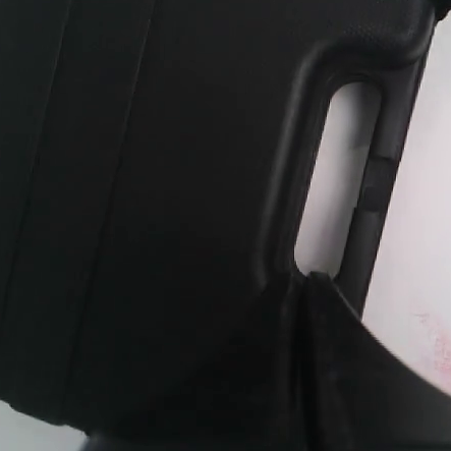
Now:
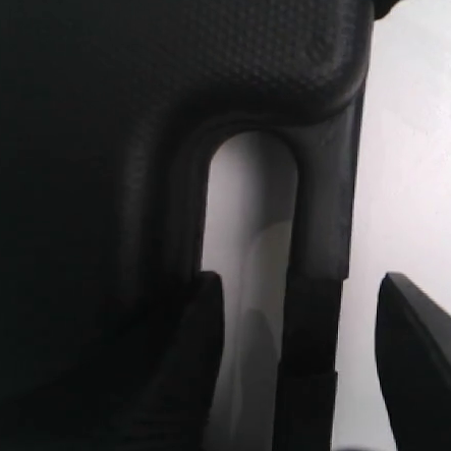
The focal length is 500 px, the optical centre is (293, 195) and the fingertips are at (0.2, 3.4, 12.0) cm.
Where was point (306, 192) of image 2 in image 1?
[382, 109]
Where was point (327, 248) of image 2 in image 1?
[391, 141]
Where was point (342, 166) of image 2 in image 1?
[407, 96]
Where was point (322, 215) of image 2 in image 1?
[389, 122]
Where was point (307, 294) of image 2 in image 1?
[374, 165]
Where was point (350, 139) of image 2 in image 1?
[414, 82]
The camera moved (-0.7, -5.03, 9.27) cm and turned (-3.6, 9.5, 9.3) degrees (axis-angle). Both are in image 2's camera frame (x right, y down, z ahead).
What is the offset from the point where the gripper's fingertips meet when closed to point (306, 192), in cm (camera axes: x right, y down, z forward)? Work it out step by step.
Same point in image 1: (382, 109)
Lens distortion: small
Corrected for the turn = (382, 109) rotated by (3.6, -9.5, -9.3) degrees = (282, 71)
Parallax in y = 71 - 192 = -121 px
Pixels from centre = 71 - 195 = -124 px
Depth = (focal length * move down - pixels from centre * move ahead) / parallax = (500 * (-5.03) - (-124) * 9.27) / (-121) = (-2515 - (-1149.48)) / (-121) = -1365.52 / (-121) = 11.3 cm
Right of the camera = (x - centre x) * depth / focal length = (306 - 293) * 11.3 / 500 = 0.3 cm
Down from the camera = (y - centre y) * depth / focal length = (192 - 195) * 11.3 / 500 = -0.1 cm
From the fingertips = (right, down, depth) - fingertips = (0.3, -0.1, 11.3) - (0.2, 3.4, 12.0) = (0.1, -3.5, -0.7) cm
Would the fingertips close on that exact spot? no
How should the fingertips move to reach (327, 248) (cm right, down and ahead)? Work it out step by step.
Same point in image 1: (391, 141)
Lens distortion: small
Corrected for the turn = (391, 141) rotated by (3.6, -9.5, -9.3) degrees = (295, 102)
Parallax in y = 102 - 248 = -146 px
Pixels from centre = 102 - 195 = -93 px
Depth = (focal length * move down - pixels from centre * move ahead) / parallax = (500 * (-5.03) - (-93) * 9.27) / (-146) = (-2515 - (-862.11)) / (-146) = -1652.89 / (-146) = 11.3 cm
Right of the camera = (x - centre x) * depth / focal length = (327 - 293) * 11.3 / 500 = 0.8 cm
Down from the camera = (y - centre y) * depth / focal length = (248 - 195) * 11.3 / 500 = 1.2 cm
From the fingertips = (right, down, depth) - fingertips = (0.8, 1.2, 11.3) - (0.2, 3.4, 12.0) = (0.6, -2.2, -0.7) cm
Would the fingertips close on that exact spot? no
